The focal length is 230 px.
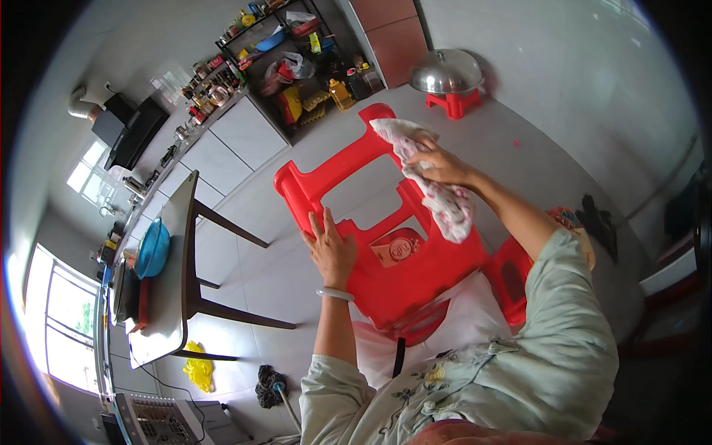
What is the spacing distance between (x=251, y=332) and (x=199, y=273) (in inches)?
37.10

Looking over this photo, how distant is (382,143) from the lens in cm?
46.8

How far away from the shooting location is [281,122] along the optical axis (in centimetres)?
196.6

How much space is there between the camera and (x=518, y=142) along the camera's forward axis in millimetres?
1327

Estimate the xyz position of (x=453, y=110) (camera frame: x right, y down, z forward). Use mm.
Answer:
(681, -880, 1475)

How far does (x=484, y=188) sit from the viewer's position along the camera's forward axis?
1.134 feet

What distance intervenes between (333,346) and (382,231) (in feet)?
1.582

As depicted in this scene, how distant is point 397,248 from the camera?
730 mm

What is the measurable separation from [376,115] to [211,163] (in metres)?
2.859

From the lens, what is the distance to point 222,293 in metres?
1.583

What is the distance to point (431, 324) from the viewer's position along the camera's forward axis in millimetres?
854

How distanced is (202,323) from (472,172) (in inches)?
91.87

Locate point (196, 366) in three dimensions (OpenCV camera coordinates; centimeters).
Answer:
(-143.4, 120.8, 131.2)

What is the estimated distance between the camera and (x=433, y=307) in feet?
1.726

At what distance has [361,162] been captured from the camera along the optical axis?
1.567 feet

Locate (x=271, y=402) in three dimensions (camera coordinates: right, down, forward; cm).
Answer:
(-58.1, 111.7, 106.2)

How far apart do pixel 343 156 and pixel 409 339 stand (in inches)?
30.86
